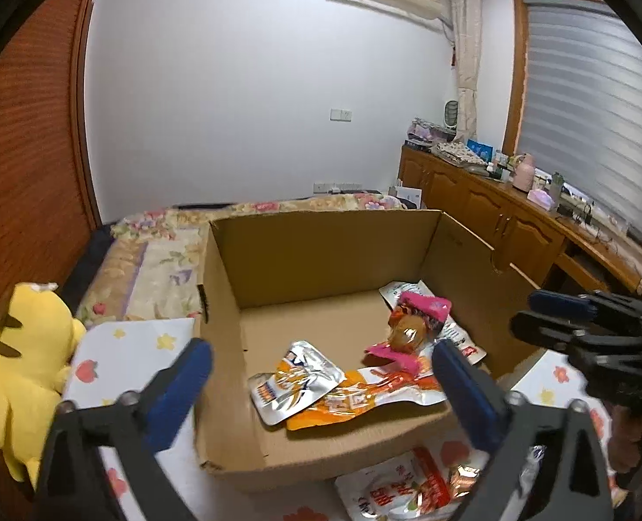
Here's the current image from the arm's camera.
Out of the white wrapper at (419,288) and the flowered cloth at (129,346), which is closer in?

The flowered cloth

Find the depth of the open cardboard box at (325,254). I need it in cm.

Around 32.2 cm

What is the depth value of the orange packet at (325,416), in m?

Around 0.206 m

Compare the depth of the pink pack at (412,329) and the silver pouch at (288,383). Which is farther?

The pink pack

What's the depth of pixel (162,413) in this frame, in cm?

Around 6.3 cm

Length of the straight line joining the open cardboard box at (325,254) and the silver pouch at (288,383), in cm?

Around 15.8 cm

